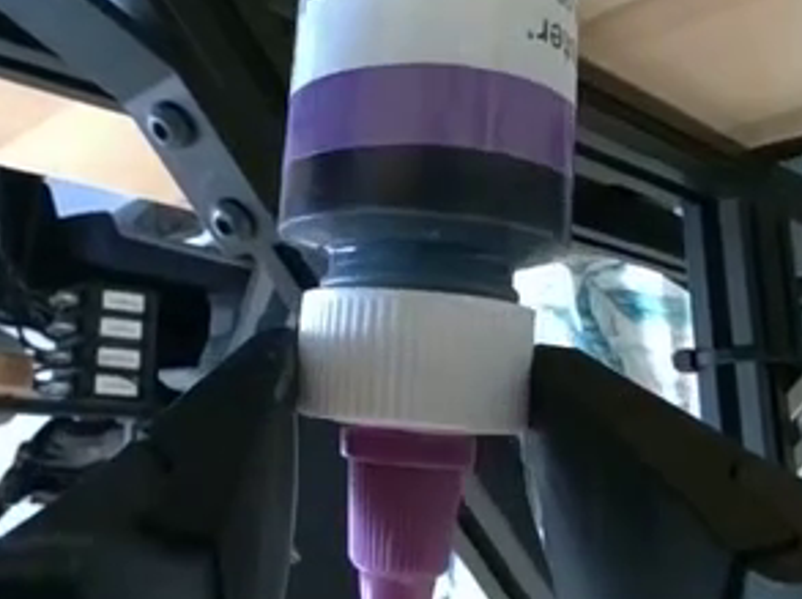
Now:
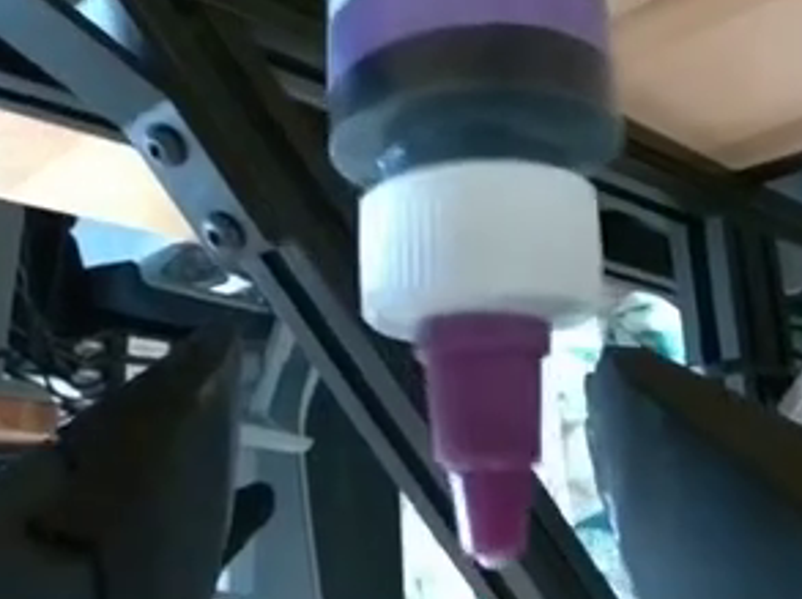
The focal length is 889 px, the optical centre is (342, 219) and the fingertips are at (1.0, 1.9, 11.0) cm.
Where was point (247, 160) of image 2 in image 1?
[262, 143]
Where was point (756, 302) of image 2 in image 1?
[769, 287]
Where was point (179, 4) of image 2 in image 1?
out of view
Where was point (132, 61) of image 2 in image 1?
[138, 31]
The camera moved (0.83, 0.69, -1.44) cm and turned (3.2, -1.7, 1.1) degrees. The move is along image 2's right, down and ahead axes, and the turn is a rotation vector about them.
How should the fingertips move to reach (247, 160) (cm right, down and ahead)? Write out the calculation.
In image 1: (262, 143)
Lens distortion: small
With the camera's turn undone = (262, 143) rotated by (-3.2, 1.7, -1.1) degrees = (288, 194)
Shift in x = 288 − 247 = 41 px
Pixels from centre = 288 − 342 = -54 px
Depth = (focal length × move right − pixels from centre × move ahead) / shift = (889 × 0.83 − (-54) × (-1.44)) / 41 = (737.87 − 77.76) / 41 = 660.11 / 41 = 16.1 cm
Right of the camera = (x − centre x) × depth / focal length = (247 − 342) × 16.1 / 889 = -1.7 cm
Down from the camera = (y − centre y) × depth / focal length = (160 − 219) × 16.1 / 889 = -1.1 cm
Offset = (right, down, depth) − fingertips = (-1.7, -1.1, 16.1) − (1.0, 1.9, 11.0) = (-2.7, -3.0, 5.1) cm
Would closing now pinch that exact spot? no
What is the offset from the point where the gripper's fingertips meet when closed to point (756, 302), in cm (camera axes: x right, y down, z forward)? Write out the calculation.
In image 1: (769, 287)
Lens distortion: small
With the camera's turn undone = (769, 287) rotated by (-3.2, 1.7, -1.1) degrees = (806, 330)
Shift in x = 806 − 756 = 50 px
Pixels from centre = 806 − 342 = 464 px
Depth = (focal length × move right − pixels from centre × move ahead) / shift = (889 × 0.83 − 464 × (-1.44)) / 50 = (737.87 − (-668.16)) / 50 = 1406.03 / 50 = 28.1 cm
Right of the camera ≈ 13.3 cm
Down from the camera ≈ 2.6 cm
Offset = (right, down, depth) − fingertips = (13.3, 2.6, 28.1) − (1.0, 1.9, 11.0) = (12.3, 0.7, 17.1) cm
Would closing now pinch that exact spot? no
